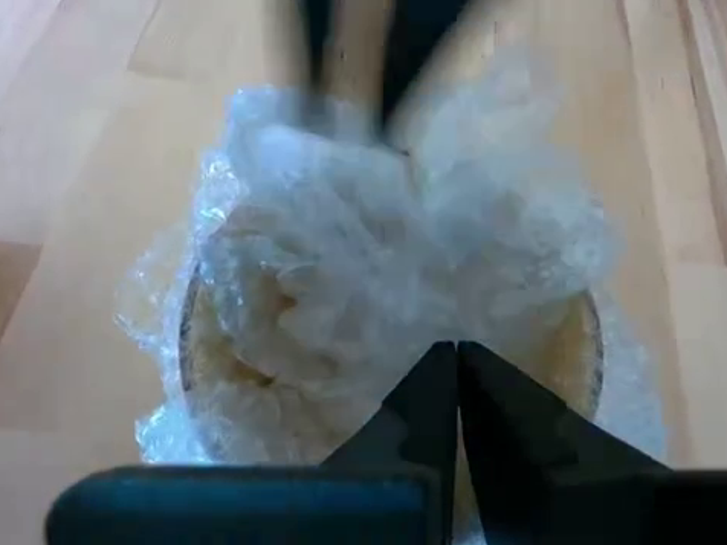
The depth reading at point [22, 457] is 18 cm.
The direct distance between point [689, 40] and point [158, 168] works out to 32 cm.
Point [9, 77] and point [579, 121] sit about 28 cm from each other.
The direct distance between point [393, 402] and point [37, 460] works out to 17 cm.
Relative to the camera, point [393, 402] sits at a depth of 7 cm.
